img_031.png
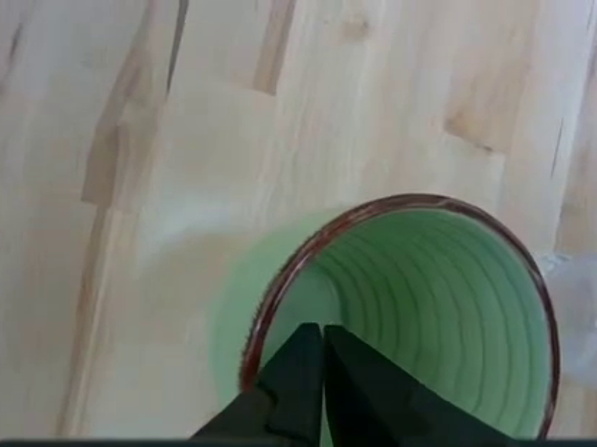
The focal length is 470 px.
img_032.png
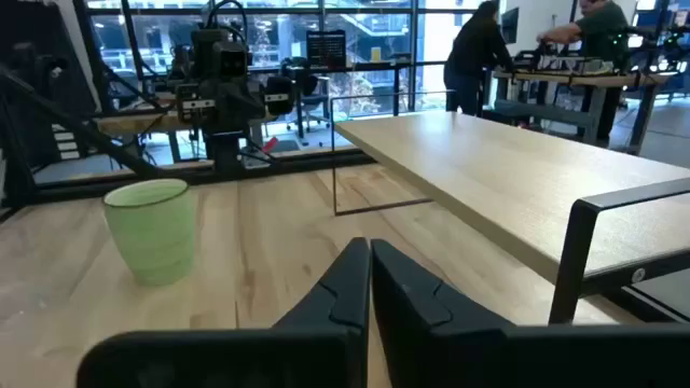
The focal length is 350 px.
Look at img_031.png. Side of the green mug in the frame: right.
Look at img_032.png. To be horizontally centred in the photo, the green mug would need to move right.
